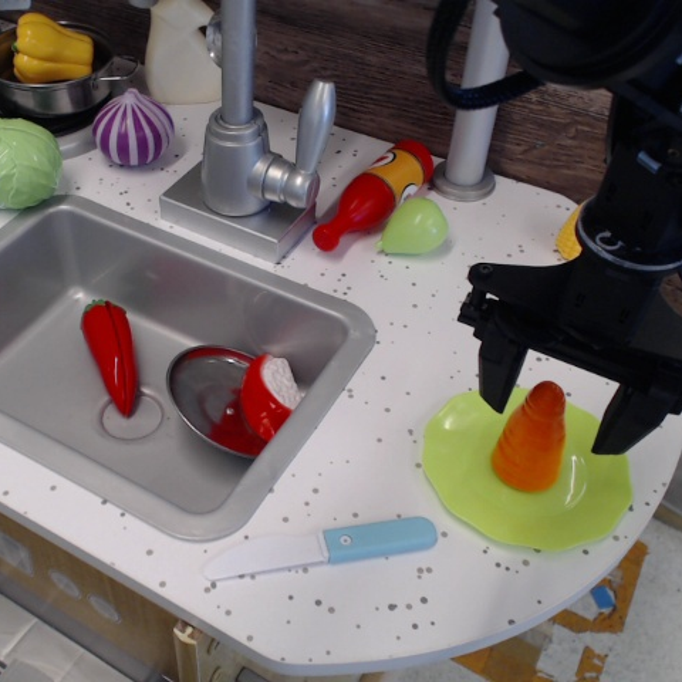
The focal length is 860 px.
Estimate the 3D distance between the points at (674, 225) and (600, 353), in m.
0.078
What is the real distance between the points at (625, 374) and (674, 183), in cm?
10.0
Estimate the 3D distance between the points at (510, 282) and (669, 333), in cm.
6.2
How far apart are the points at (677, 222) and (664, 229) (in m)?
0.005
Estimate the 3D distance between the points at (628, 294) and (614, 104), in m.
0.069
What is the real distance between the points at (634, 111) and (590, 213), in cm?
3.7
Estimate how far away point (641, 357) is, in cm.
34.4
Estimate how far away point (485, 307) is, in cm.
36.0
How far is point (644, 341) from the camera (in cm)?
32.5
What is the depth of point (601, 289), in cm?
31.2
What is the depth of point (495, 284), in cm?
34.4
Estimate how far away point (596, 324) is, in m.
0.324
